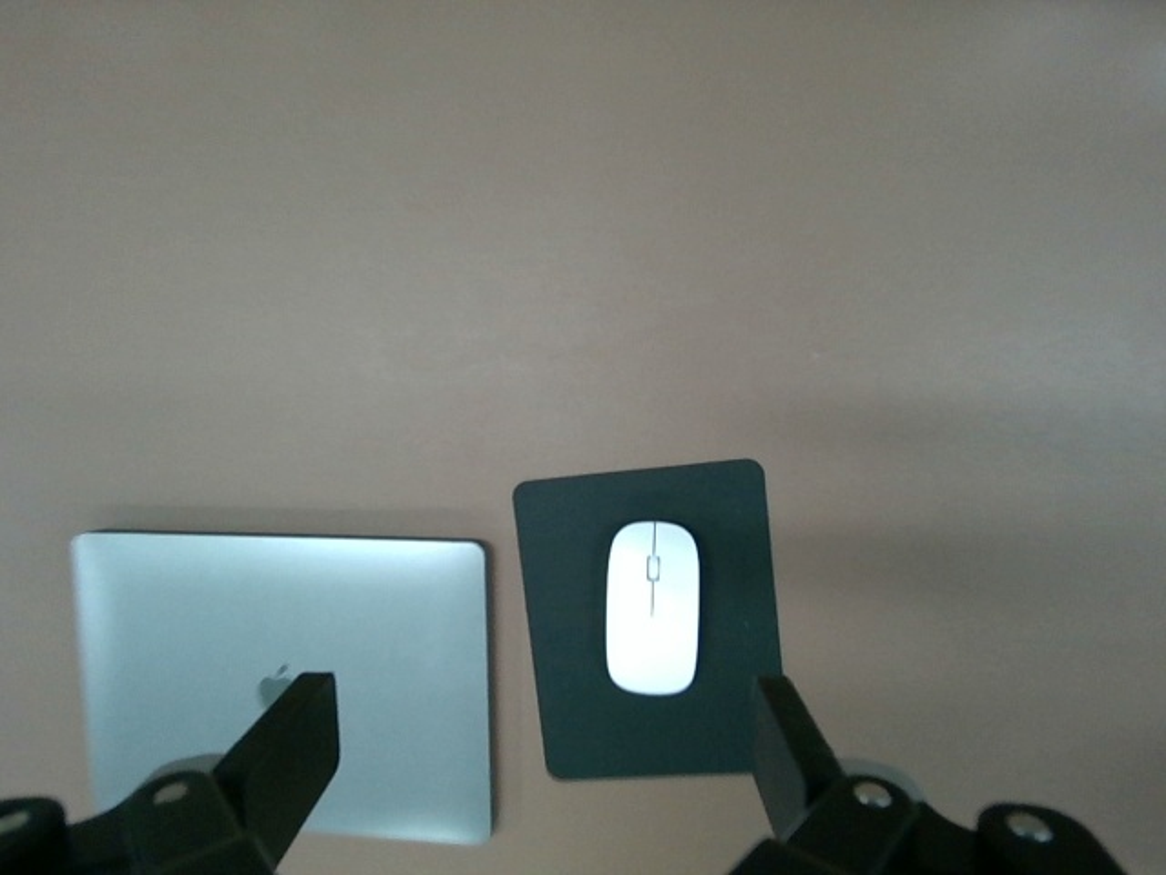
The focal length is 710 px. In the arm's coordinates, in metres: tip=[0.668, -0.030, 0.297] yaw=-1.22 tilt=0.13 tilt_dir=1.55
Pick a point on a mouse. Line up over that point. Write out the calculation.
Mouse: pixel (653, 560)
Going straight down, the gripper lands at: (626, 524)
Error right in the image ≈ 0.016 m
Error up in the image ≈ -0.022 m
Image right, in the arm's axes = (cos(yaw), sin(yaw)) = (cos(-1.22), sin(-1.22)) = (0.344, -0.939)
Image up, in the arm's axes = (-sin(yaw), cos(yaw)) = (0.939, 0.344)
Move = error right × image right + error up × image up = 0.016 × (0.344, -0.939) + (-0.022) × (0.939, 0.344) = (-0.015, -0.023) m
Target = tip + move = (0.668, -0.030) + (-0.015, -0.023) = (0.653, -0.053) m
Distance to move = √((-0.015)² + (-0.023)²) = 0.027 m
Lined up before the move (within 0.02 m)? 0.027 ≥ 0.02, so no
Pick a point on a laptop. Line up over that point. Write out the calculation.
Laptop: pixel (195, 624)
Going straight down, the gripper lands at: (626, 524)
Error right in the image ≈ -0.305 m
Error up in the image ≈ -0.074 m
Image right, in the arm's axes = (cos(yaw), sin(yaw)) = (cos(-1.22), sin(-1.22)) = (0.344, -0.939)
Image up, in the arm's axes = (-sin(yaw), cos(yaw)) = (0.939, 0.344)
Move = error right × image right + error up × image up = -0.305 × (0.344, -0.939) + (-0.074) × (0.939, 0.344) = (-0.174, 0.261) m
Target = tip + move = (0.668, -0.030) + (-0.174, 0.261) = (0.494, 0.231) m
Distance to move = √((-0.174)² + 0.261²) = 0.314 m
Lined up before the move (within 0.02 m)? 0.314 ≥ 0.02, so no
